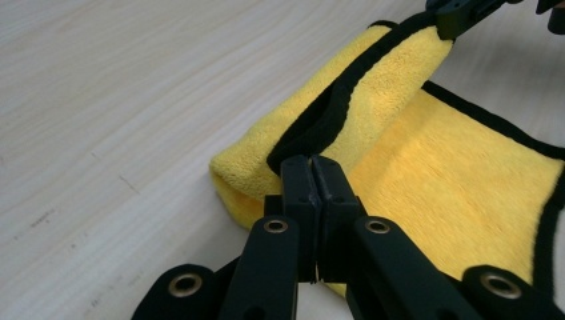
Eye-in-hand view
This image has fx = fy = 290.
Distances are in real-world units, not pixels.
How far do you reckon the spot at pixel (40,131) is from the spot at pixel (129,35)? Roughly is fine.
The distance separating the spot at pixel (40,131) and the spot at pixel (129,35) is roughly 11 centimetres.
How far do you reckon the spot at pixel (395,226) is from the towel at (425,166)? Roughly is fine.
The distance separating the spot at pixel (395,226) and the towel at (425,166) is roughly 15 centimetres.
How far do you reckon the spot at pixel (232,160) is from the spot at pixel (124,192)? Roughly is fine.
The distance separating the spot at pixel (232,160) and the spot at pixel (124,192) is roughly 8 centimetres.
